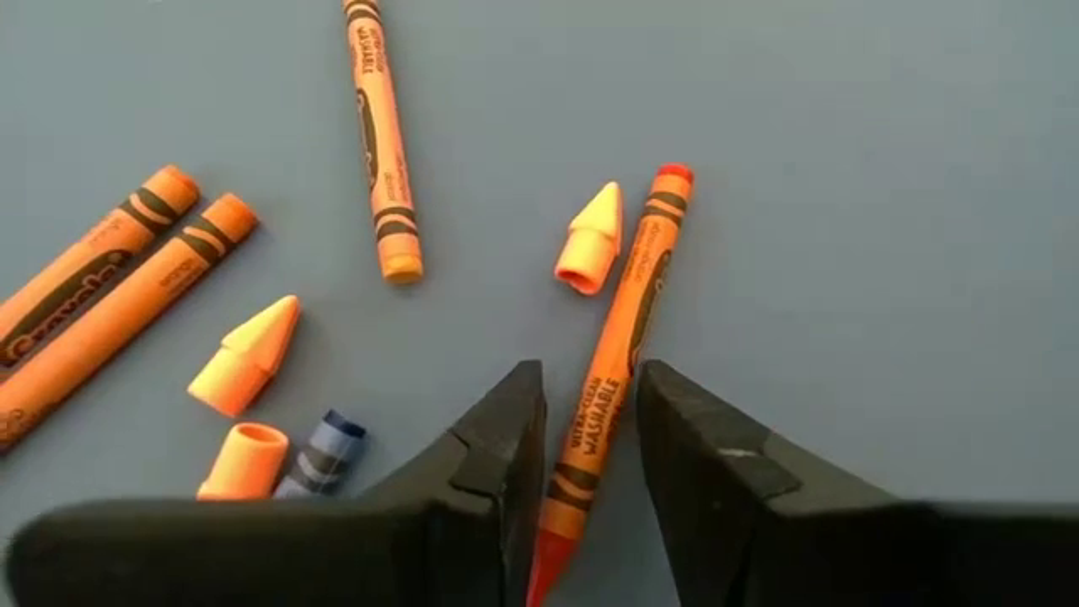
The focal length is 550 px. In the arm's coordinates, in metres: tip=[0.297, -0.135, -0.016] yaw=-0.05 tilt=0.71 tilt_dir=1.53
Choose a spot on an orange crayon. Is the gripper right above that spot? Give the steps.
Orange crayon: at (611, 346)
Where the gripper would land: (589, 395)
Offset right in the picture ≈ 0.004 m
Offset up in the picture ≈ 0.008 m
Picture right, in the arm's axes = (cos(yaw), sin(yaw)) = (cos(-0.05), sin(-0.05)) = (0.999, -0.050)
Picture up, in the arm's axes = (-sin(yaw), cos(yaw)) = (0.050, 0.999)
Move = offset right * picture right + offset up * picture up = 0.004 * (0.999, -0.050) + 0.008 * (0.050, 0.999) = (0.004, 0.008) m
New position = tip + move = (0.297, -0.135) + (0.004, 0.008) = (0.301, -0.127) m
Distance to move = sqrt(0.004^2 + 0.008^2) = 0.009 m
Lined up (within 0.02 m)? 0.009 < 0.02, so yes
